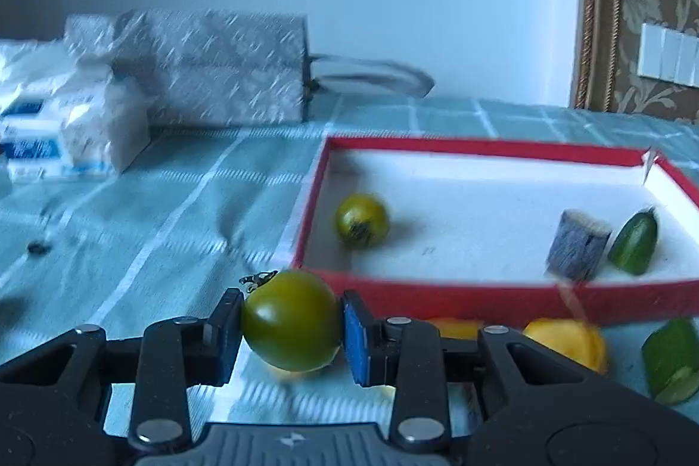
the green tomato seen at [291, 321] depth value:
12.8 cm
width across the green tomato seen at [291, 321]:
3.0 cm
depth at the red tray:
30.9 cm
